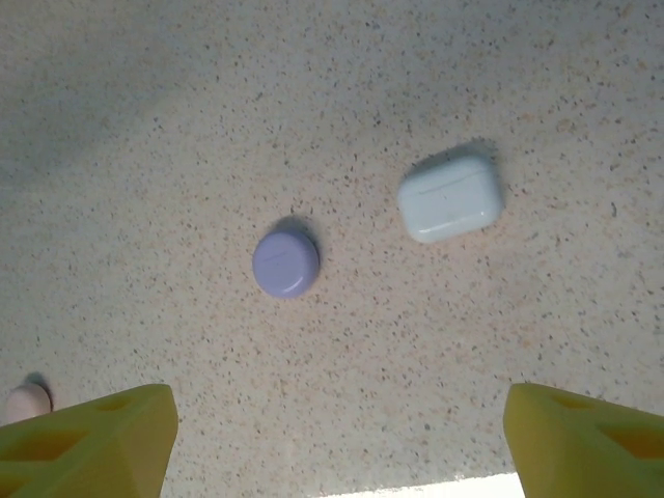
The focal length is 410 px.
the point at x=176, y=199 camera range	13.7 inches.
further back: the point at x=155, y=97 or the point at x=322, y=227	The point at x=155, y=97.
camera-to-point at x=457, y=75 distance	10.2 inches.
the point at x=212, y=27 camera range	13.4 inches.
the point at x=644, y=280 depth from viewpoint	8.5 inches.
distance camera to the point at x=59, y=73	16.4 inches.
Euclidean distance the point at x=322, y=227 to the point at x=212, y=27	8.0 inches.
